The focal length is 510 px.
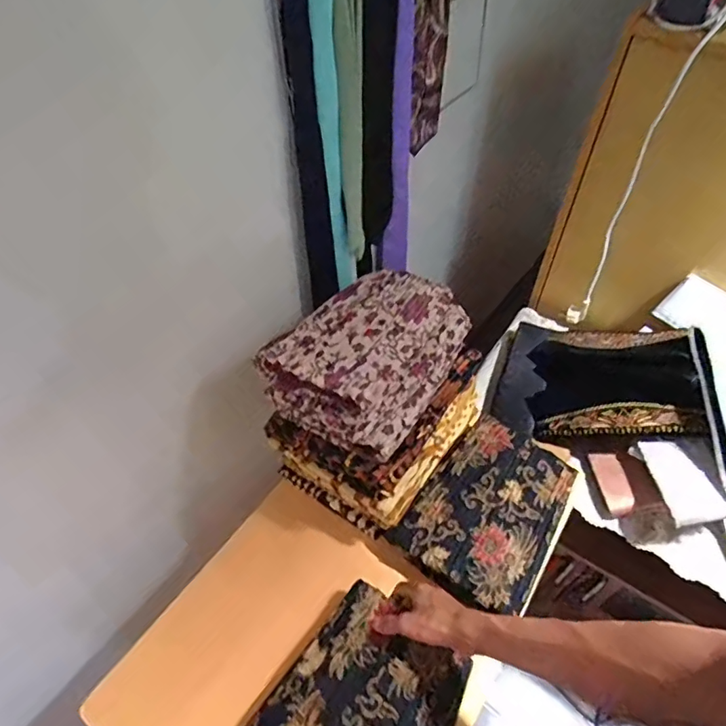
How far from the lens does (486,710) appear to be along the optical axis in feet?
4.02

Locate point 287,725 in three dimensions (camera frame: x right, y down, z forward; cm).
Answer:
(-8.2, 39.4, 56.1)

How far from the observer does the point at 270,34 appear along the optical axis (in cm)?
55.3

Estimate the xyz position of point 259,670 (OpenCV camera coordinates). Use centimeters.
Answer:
(-13.4, 39.9, 67.1)

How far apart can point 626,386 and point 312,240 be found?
0.57 m

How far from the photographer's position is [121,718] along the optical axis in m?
0.61

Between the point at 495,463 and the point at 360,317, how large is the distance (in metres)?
0.31

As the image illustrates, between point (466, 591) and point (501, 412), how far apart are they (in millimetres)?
413

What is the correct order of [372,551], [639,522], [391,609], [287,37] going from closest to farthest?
[287,37]
[391,609]
[372,551]
[639,522]

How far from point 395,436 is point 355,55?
462 mm

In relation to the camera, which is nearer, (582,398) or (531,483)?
(531,483)

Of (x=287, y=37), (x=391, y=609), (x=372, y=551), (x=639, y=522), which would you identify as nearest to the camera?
(x=287, y=37)

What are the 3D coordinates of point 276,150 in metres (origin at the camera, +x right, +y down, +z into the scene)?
(-0.110, -0.271, 0.656)

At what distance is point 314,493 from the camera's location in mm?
785

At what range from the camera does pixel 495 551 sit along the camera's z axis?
68.4cm

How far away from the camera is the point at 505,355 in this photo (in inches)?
41.38

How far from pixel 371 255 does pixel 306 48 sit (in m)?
0.36

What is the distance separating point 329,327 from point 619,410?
519mm

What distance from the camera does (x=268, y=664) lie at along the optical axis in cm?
67.7

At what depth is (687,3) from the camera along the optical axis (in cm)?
67.0

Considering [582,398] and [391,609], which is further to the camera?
[582,398]

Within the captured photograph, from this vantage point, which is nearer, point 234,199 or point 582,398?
point 234,199

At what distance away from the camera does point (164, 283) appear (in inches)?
29.58
